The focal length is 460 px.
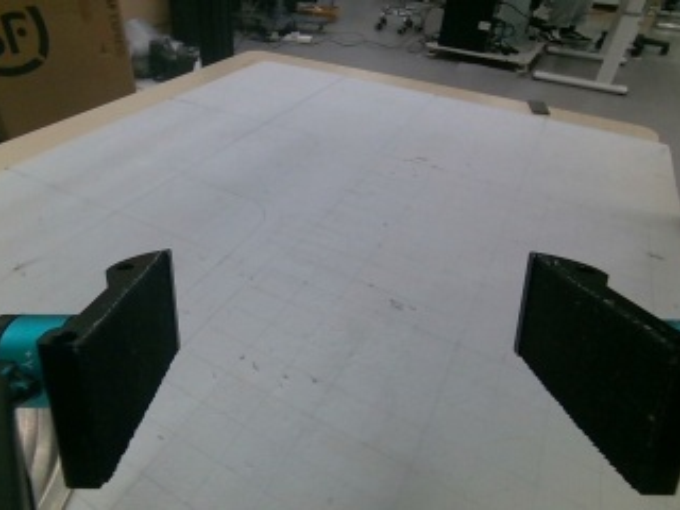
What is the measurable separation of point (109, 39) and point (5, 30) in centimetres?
33.8

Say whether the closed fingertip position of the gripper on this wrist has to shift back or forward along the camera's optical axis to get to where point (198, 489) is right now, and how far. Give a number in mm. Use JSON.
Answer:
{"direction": "forward", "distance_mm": 66}

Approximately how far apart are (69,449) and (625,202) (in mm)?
444

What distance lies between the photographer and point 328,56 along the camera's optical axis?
2939mm

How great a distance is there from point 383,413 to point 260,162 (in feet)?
0.850

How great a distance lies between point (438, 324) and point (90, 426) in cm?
22.2

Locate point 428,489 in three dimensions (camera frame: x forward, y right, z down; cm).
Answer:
(19.0, 3.5, 9.6)

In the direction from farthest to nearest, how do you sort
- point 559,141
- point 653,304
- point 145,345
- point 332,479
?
point 559,141 → point 653,304 → point 332,479 → point 145,345

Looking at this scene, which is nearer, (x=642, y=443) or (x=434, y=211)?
(x=642, y=443)

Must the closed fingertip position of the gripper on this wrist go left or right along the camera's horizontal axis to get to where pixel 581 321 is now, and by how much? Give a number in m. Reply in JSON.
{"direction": "right", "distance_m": 0.042}

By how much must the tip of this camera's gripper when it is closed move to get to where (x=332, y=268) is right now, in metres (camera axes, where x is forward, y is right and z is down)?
(0.184, -0.006, 0.003)

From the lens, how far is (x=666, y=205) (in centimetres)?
40.8

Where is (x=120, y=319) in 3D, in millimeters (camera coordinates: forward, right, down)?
(74, -37, 11)

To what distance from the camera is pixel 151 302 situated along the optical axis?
0.290ft

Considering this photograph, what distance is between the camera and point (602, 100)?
103.95 inches

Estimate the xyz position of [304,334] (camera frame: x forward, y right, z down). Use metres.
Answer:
(0.251, -0.020, 0.043)

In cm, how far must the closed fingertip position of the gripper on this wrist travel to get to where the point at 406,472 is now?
12.1

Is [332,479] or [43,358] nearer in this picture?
[43,358]

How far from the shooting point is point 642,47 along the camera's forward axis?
11.527 feet

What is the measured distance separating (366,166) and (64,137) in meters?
0.295

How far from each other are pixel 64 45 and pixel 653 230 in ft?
5.913

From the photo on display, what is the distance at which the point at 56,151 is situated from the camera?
39.1 cm

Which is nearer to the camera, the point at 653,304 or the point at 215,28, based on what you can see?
the point at 653,304

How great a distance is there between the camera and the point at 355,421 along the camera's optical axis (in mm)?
212

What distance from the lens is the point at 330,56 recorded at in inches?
115.88

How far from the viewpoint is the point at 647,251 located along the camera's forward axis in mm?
348

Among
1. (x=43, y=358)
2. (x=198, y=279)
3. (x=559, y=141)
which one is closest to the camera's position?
(x=43, y=358)
